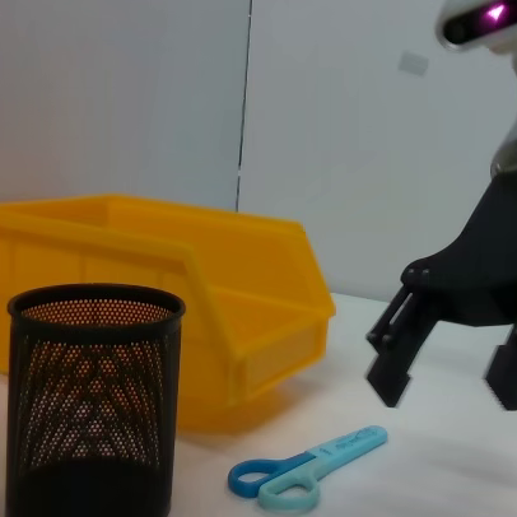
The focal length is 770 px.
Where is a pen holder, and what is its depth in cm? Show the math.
Pixel: (94, 345)
Edges: (9, 399), (175, 402)
Size in the image = √((175 − 9)² + (402 − 399)²) = 166 px
Actual size ≈ 7.6 cm
Depth = focal length × actual size / size in the image = 770 × 7.6 / 166 = 35.3 cm
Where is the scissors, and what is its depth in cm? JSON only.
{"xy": [303, 469], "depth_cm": 43.5}
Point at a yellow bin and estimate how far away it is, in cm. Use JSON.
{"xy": [245, 271], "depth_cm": 59.4}
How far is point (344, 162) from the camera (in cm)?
88.4
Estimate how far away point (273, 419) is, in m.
0.52
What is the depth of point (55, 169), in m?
0.64
